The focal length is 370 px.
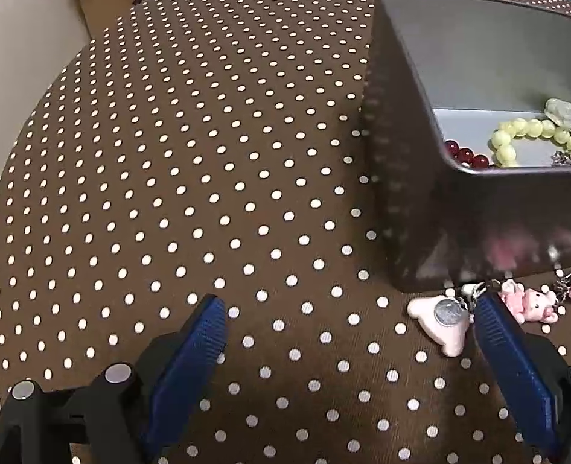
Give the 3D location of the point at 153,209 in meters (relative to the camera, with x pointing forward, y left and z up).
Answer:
(0.157, 0.059, 0.009)

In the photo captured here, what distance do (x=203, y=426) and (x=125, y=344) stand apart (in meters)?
0.042

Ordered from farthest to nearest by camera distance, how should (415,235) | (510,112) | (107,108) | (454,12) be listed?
(107,108) → (510,112) → (454,12) → (415,235)

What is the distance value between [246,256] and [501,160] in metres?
0.123

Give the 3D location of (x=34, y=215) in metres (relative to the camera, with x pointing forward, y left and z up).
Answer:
(0.161, 0.131, 0.005)

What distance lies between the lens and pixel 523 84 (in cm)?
15.3

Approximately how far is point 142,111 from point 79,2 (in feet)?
3.223

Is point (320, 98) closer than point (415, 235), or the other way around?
point (415, 235)

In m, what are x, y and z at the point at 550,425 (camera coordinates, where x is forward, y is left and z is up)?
(0.055, -0.052, -0.042)

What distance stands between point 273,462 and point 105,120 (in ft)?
0.614

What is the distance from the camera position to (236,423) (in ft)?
0.371

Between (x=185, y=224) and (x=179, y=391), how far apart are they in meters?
0.083

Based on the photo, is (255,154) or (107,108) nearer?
(255,154)

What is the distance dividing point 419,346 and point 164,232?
4.28 inches

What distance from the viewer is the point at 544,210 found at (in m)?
0.083

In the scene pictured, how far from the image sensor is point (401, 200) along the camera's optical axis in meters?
0.111

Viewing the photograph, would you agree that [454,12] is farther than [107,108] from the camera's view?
No

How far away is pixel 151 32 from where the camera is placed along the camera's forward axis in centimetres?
24.0

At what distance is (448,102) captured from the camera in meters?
0.169

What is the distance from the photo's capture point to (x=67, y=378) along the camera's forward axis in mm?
122

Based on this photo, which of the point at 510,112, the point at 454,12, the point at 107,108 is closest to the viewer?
the point at 454,12

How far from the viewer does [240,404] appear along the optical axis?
116 mm

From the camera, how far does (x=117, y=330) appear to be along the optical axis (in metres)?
0.131
